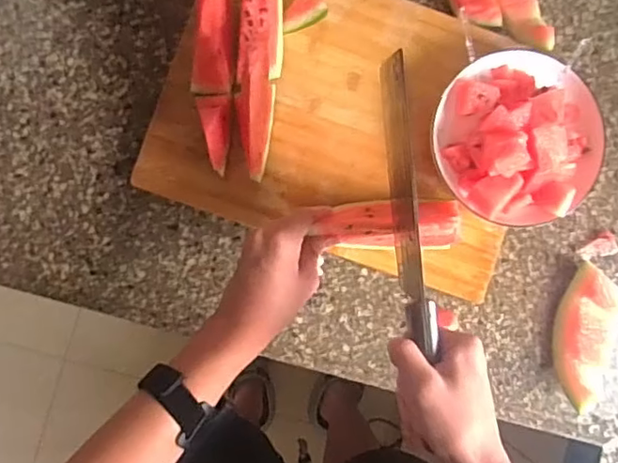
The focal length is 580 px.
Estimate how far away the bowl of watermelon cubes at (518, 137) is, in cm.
57.4
